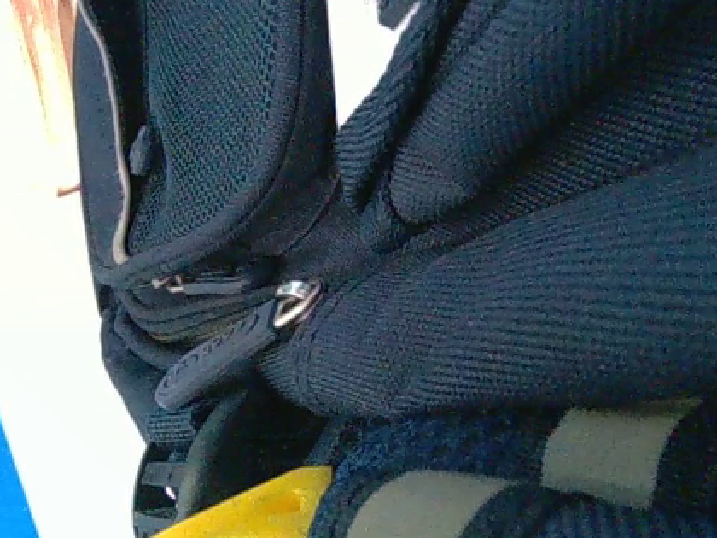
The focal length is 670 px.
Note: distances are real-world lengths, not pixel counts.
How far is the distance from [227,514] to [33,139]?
0.55 meters

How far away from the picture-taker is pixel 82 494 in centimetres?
66.3

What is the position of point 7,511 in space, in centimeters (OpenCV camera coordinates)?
(-33.4, 23.1, 62.2)

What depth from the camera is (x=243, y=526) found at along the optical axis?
0.07 meters

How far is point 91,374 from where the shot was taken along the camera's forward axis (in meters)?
0.67

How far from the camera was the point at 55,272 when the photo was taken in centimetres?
65.1

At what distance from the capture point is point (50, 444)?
0.65 meters

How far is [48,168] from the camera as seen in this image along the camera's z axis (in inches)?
21.61

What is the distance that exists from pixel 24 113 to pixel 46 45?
0.06m

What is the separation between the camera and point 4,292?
62.3 centimetres

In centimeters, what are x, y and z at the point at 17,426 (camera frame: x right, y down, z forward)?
(-32.8, 15.1, 62.8)

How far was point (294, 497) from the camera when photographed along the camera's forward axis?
0.08 metres

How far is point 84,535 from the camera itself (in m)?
0.66

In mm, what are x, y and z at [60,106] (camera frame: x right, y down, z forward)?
(-242, -132, 529)
